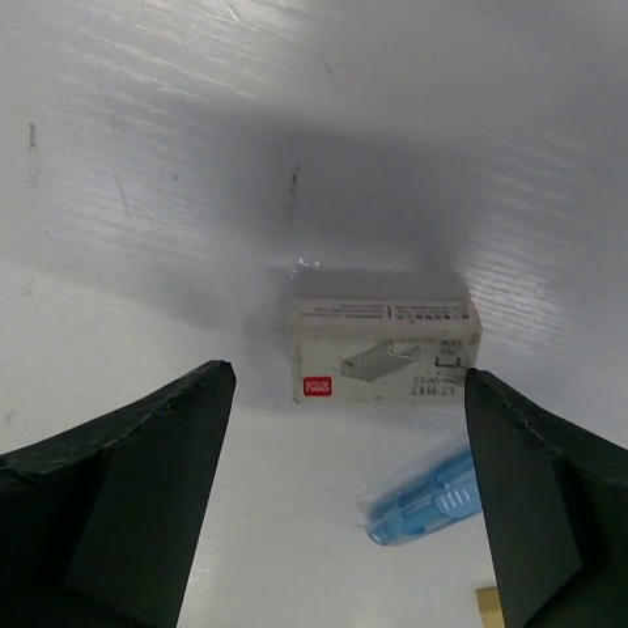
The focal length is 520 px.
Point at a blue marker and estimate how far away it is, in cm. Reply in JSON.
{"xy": [440, 497], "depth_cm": 19.5}
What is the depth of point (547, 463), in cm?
8.0
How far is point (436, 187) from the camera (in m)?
0.14
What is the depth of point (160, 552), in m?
0.10
